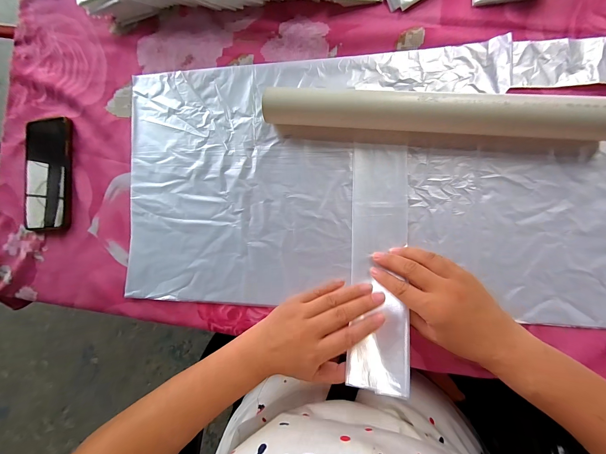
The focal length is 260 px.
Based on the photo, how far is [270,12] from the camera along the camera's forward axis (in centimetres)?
32.4

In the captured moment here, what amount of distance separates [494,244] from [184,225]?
36.8cm

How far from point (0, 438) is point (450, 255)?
168.9 centimetres

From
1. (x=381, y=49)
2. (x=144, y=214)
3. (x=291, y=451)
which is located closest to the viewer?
(x=291, y=451)

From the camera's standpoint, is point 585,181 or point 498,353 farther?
point 585,181

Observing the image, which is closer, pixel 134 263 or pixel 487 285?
pixel 487 285

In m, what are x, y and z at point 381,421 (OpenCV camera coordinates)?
(0.082, 0.204, 0.268)

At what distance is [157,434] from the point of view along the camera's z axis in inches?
9.53

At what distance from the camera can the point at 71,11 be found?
1.216ft

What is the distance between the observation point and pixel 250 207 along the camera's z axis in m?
0.323

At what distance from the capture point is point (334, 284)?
0.262 metres

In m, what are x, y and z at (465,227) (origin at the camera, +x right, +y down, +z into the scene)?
(0.179, 0.001, 0.282)

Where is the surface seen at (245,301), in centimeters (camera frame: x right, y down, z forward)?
(-7.2, 9.3, 31.9)

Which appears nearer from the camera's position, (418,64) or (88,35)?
(418,64)

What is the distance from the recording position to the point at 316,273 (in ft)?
0.982

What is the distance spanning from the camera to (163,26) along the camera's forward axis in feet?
1.142

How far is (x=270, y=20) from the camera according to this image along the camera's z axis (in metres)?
0.323

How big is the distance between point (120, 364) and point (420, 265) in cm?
126.5

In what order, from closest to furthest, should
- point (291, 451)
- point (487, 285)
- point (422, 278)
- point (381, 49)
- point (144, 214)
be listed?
point (291, 451)
point (422, 278)
point (487, 285)
point (381, 49)
point (144, 214)

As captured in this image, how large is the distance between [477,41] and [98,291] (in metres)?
0.567

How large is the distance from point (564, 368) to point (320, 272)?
22.6 centimetres

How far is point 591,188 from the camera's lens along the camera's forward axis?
263 millimetres

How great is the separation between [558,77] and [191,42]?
430 millimetres
